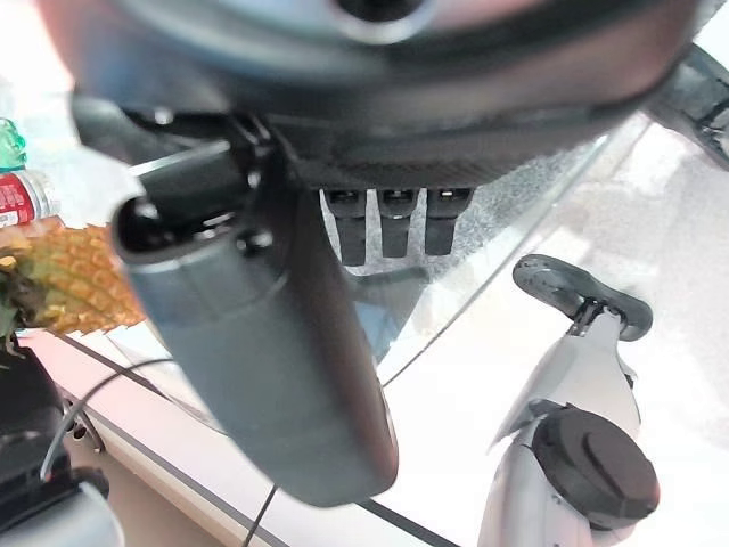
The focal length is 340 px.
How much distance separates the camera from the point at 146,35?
0.040 meters

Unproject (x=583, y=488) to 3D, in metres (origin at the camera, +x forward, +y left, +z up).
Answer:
(0.226, -0.146, -0.134)

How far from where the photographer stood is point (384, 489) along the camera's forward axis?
3.41 inches

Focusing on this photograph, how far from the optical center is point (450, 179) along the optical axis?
0.259 feet

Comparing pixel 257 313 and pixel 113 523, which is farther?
pixel 113 523

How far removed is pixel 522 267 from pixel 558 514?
0.428m

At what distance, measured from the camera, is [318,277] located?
62 mm

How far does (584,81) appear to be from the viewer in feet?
0.144

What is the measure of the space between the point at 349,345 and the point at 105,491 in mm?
259

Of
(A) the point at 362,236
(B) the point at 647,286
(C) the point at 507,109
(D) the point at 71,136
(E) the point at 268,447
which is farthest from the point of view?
(B) the point at 647,286

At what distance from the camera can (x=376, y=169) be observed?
6.7cm

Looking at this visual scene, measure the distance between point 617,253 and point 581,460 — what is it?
42.0cm

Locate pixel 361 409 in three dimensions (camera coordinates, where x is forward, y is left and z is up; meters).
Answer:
(0.075, 0.000, -0.027)

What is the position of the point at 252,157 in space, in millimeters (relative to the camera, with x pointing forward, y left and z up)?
(53, 17, 20)

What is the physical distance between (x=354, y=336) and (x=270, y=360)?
2.1 centimetres

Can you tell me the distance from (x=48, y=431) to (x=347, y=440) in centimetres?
24.0

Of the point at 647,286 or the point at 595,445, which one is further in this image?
the point at 647,286

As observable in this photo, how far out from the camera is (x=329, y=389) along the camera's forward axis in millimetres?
67

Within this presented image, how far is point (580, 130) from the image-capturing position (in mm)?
51

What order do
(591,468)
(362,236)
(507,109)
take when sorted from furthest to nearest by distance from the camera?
(591,468) > (362,236) > (507,109)

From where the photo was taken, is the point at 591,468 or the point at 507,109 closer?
the point at 507,109

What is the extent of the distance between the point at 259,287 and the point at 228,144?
21 millimetres

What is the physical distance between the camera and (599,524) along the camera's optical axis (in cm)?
22.4
